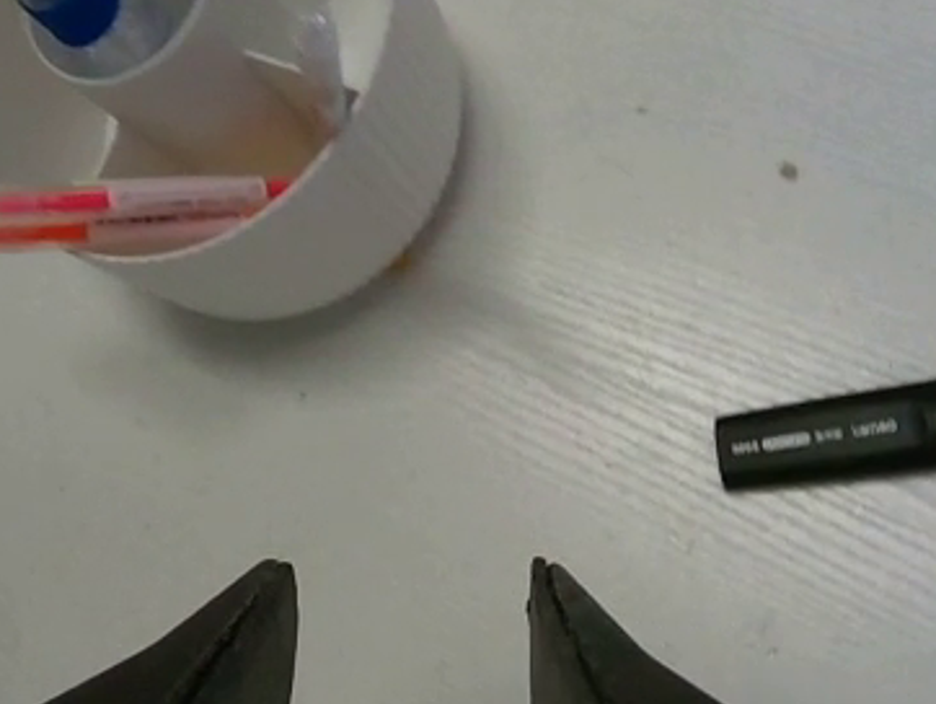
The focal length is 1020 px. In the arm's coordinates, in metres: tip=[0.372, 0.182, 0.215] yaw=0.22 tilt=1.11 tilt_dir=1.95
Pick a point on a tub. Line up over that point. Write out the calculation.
Tub: at (404, 128)
Going straight down, the gripper lands at: (616, 637)
Offset right in the image ≈ -0.049 m
Offset up in the image ≈ 0.149 m
Image right, in the arm's axes = (cos(yaw), sin(yaw)) = (cos(0.22), sin(0.22)) = (0.976, 0.218)
Image up, in the arm's axes = (-sin(yaw), cos(yaw)) = (-0.218, 0.976)
Move = offset right × image right + offset up × image up = -0.049 × (0.976, 0.218) + 0.149 × (-0.218, 0.976) = (-0.080, 0.135) m
Target = tip + move = (0.372, 0.182) + (-0.080, 0.135) = (0.292, 0.317) m
Distance to move = √((-0.080)² + 0.135²) = 0.157 m
Already lined up (within 0.02 m)? 0.157 ≥ 0.02, so no
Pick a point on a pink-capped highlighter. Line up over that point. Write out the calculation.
Pink-capped highlighter: at (906, 425)
Going straight down, the gripper lands at: (616, 637)
Offset right in the image ≈ 0.090 m
Offset up in the image ≈ 0.061 m
Image right, in the arm's axes = (cos(yaw), sin(yaw)) = (cos(0.22), sin(0.22)) = (0.976, 0.218)
Image up, in the arm's axes = (-sin(yaw), cos(yaw)) = (-0.218, 0.976)
Move = offset right × image right + offset up × image up = 0.090 × (0.976, 0.218) + 0.061 × (-0.218, 0.976) = (0.075, 0.079) m
Target = tip + move = (0.372, 0.182) + (0.075, 0.079) = (0.447, 0.261) m
Distance to move = √(0.075² + 0.079²) = 0.109 m
Already lined up (within 0.02 m)? 0.109 ≥ 0.02, so no
